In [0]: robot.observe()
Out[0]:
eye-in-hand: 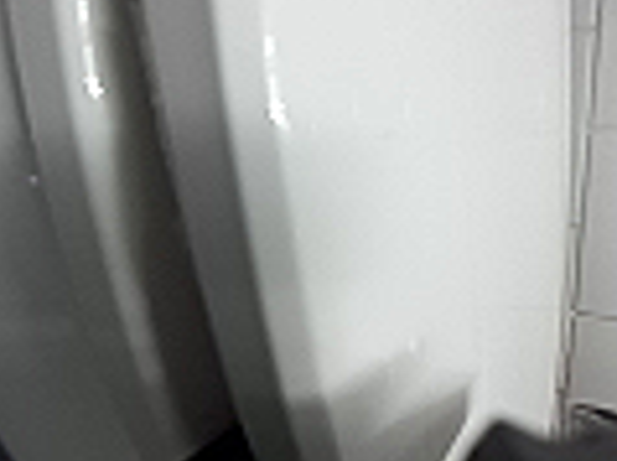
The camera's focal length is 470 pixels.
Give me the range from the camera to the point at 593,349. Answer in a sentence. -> It's 37.6 centimetres away.
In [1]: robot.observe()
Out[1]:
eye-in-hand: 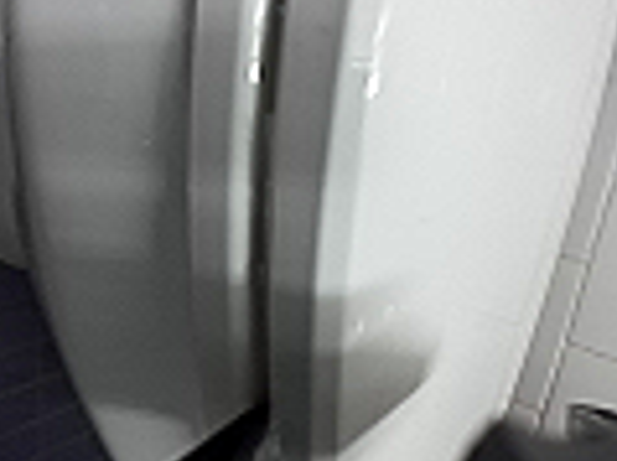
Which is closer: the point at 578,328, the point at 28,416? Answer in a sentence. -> That's the point at 578,328.
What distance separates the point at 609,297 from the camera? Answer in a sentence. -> I'd estimate 38.6 centimetres.
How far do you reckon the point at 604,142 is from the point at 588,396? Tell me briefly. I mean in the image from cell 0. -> Somewhere around 21.7 centimetres.
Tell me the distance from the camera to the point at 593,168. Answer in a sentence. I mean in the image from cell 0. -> It's 36.8 centimetres away.
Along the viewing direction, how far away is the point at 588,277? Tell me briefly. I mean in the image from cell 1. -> 39.8 centimetres from the camera.
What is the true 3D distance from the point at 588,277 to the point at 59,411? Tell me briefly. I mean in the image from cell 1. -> Around 61.3 centimetres.
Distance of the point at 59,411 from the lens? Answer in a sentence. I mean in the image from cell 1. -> I'd estimate 58.4 centimetres.
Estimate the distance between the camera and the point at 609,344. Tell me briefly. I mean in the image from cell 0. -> About 36.9 centimetres from the camera.
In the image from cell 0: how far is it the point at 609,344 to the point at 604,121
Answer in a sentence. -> It comes to 18.5 centimetres.
